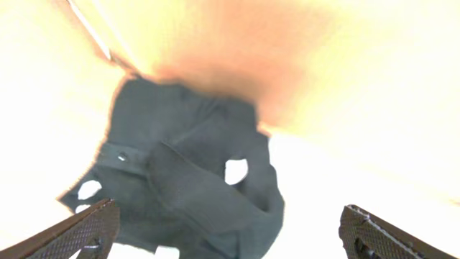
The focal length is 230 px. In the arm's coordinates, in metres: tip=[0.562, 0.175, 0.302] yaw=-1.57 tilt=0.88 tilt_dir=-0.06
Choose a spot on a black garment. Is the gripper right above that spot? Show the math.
Black garment: pixel (181, 130)
Spot straight below the gripper: (217, 226)
Error right in the picture ≈ -0.052 m
Error up in the picture ≈ 0.122 m
Picture right, in the arm's axes = (cos(yaw), sin(yaw)) = (cos(-1.57), sin(-1.57)) = (0.001, -1.000)
Picture up, in the arm's axes = (-sin(yaw), cos(yaw)) = (1.000, 0.001)
Move = error right × picture right + error up × picture up = -0.052 × (0.001, -1.000) + 0.122 × (1.000, 0.001) = (0.122, 0.052) m
Target = tip + move = (0.562, 0.175) + (0.122, 0.052) = (0.684, 0.227) m
Distance to move = √(0.122² + 0.052²) = 0.133 m
Lined up (within 0.02 m)? 0.133 ≥ 0.02, so no
